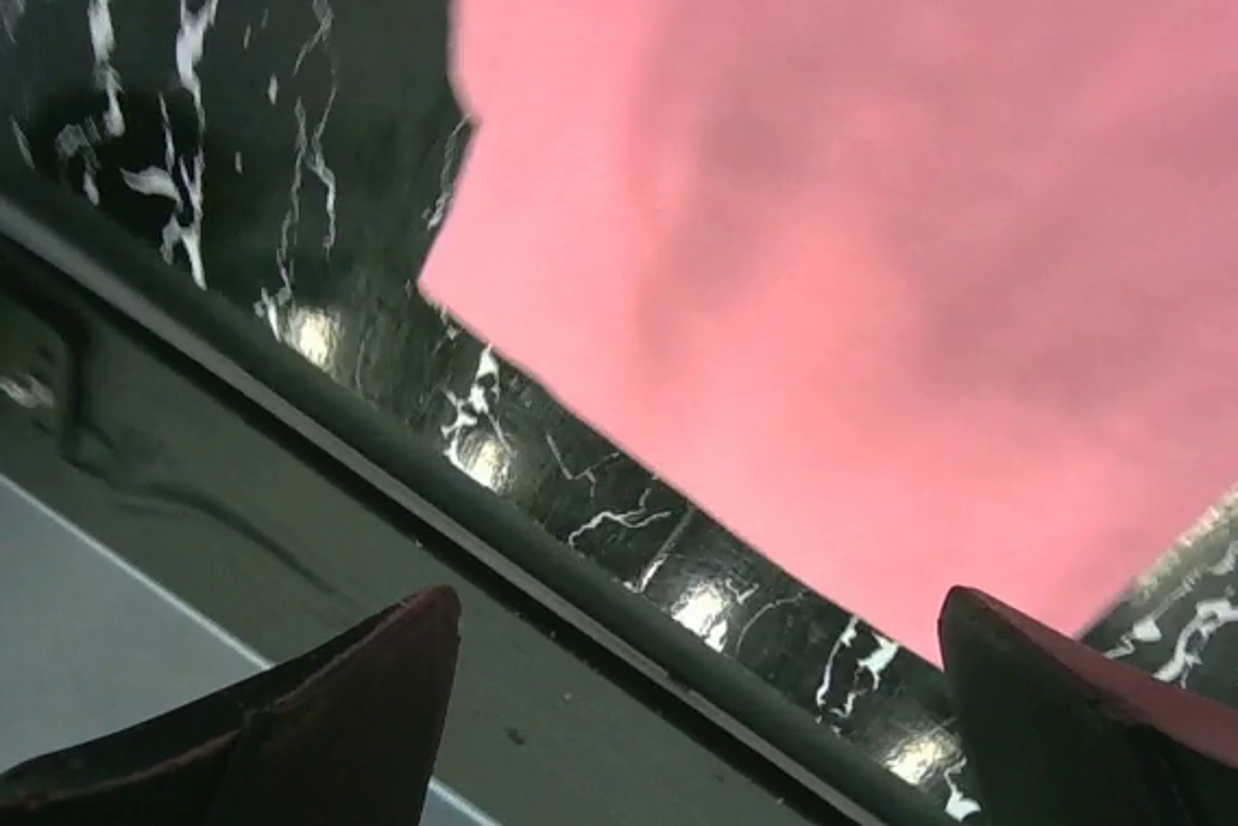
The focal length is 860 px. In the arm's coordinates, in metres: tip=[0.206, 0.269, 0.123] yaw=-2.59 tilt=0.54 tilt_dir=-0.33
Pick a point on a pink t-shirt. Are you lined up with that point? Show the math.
Pink t-shirt: at (951, 269)
Spot straight below the gripper: (806, 447)
Gap right in the image ≈ 0.030 m
Gap up in the image ≈ 0.045 m
Image right, in the arm's axes = (cos(yaw), sin(yaw)) = (cos(-2.59), sin(-2.59)) = (-0.852, -0.524)
Image up, in the arm's axes = (-sin(yaw), cos(yaw)) = (0.524, -0.852)
Move = gap right × image right + gap up × image up = 0.030 × (-0.852, -0.524) + 0.045 × (0.524, -0.852) = (-0.002, -0.054) m
Target = tip + move = (0.206, 0.269) + (-0.002, -0.054) = (0.204, 0.215) m
Length of the move = √((-0.002)² + (-0.054)²) = 0.054 m
Lined up (within 0.02 m)? 0.054 ≥ 0.02, so no
